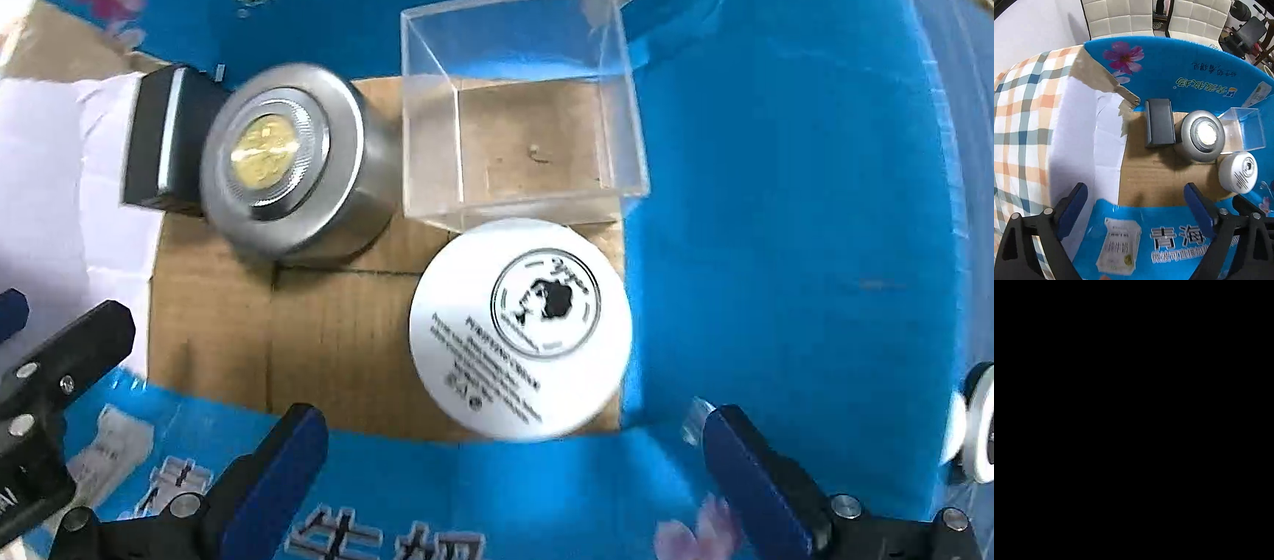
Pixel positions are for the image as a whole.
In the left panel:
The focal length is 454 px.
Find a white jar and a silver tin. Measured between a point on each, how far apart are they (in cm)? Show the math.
White jar: at (521, 327), depth ≈ 14.9 cm
Silver tin: at (290, 169), depth ≈ 13.8 cm
Gap in the image plane ≈ 9.5 cm
Depth gap = 14.9 − 13.8 = 1.1 cm
Distance = √(gap in the image plane² + depth gap²) = √(9.5² + 1.1²) = 9.6 cm
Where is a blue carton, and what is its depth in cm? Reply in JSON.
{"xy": [798, 191], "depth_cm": 9.7}
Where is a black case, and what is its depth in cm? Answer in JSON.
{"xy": [157, 146], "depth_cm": 13.9}
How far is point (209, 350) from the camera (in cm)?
18.3
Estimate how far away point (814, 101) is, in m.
0.087
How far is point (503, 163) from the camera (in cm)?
17.2
